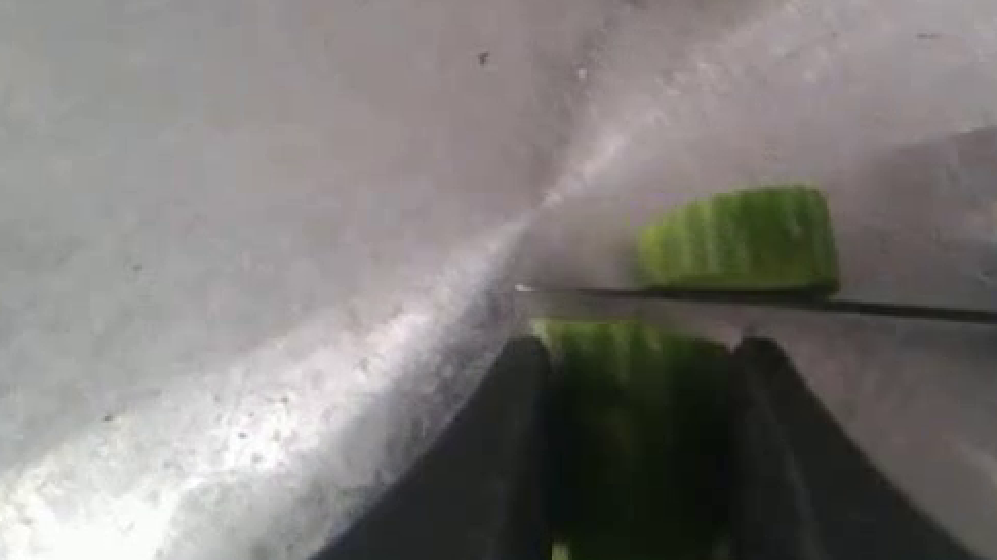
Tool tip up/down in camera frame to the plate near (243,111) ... Up.
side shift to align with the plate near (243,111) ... 2.2 inches to the left.
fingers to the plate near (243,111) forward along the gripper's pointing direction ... 1.3 inches.
